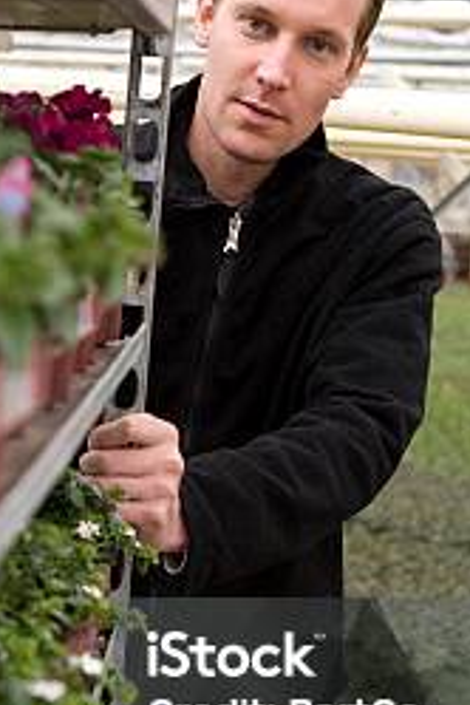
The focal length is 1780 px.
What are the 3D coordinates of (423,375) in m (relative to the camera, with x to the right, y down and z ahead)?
(0.22, 0.03, 2.11)

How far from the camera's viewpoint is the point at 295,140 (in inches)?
83.7

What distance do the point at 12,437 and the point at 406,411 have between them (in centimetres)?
86

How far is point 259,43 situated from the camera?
2.07 m

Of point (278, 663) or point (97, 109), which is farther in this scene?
point (278, 663)

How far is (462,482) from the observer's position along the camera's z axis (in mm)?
8318

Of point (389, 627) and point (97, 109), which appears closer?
point (97, 109)

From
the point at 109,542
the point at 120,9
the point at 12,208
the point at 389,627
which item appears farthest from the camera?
the point at 389,627

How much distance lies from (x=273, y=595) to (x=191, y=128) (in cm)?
58

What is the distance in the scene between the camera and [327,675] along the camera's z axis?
7.17 feet

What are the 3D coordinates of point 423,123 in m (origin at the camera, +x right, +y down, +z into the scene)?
(0.45, -0.55, 4.26)

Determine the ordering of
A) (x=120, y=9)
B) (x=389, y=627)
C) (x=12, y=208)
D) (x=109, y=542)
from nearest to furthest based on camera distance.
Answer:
(x=12, y=208)
(x=120, y=9)
(x=109, y=542)
(x=389, y=627)

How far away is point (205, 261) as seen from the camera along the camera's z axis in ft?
7.23

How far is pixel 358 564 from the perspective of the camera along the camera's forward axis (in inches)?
262

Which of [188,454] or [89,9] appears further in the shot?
[188,454]

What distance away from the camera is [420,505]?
7.76 metres

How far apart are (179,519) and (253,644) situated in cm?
42

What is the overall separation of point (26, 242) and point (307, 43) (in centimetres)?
106

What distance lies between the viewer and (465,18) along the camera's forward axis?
18.7 ft

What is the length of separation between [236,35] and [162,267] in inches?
12.7

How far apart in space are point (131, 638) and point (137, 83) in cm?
73

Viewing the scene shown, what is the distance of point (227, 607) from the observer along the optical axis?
7.24 feet

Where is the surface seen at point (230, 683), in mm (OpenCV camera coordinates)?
(-5, 403, 2160)
